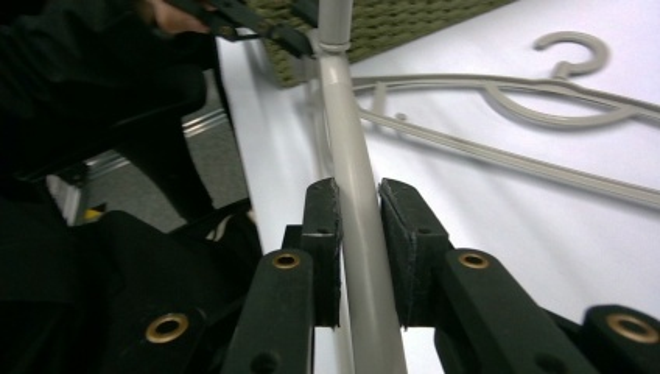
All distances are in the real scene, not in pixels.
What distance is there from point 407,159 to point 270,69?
228 millimetres

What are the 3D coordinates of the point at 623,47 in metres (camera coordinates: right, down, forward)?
(0.280, -0.132, 0.320)

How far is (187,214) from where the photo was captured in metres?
0.591

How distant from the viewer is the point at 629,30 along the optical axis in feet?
1.081

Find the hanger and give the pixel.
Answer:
(445,134)

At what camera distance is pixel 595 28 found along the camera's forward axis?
0.341 m

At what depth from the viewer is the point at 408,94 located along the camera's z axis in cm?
34.9

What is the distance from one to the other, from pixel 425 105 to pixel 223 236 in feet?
0.971

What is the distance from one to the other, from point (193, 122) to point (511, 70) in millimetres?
1392

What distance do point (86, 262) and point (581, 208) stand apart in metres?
0.426

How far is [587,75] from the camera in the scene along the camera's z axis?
310 mm

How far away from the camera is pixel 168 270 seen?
12.68 inches

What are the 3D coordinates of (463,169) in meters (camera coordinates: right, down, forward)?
(0.113, -0.015, 0.286)

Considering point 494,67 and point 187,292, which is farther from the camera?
point 494,67

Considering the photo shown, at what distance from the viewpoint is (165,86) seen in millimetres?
391

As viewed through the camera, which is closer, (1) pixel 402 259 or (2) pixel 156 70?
(1) pixel 402 259

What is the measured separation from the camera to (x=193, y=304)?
304 millimetres

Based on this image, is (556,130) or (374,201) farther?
(556,130)
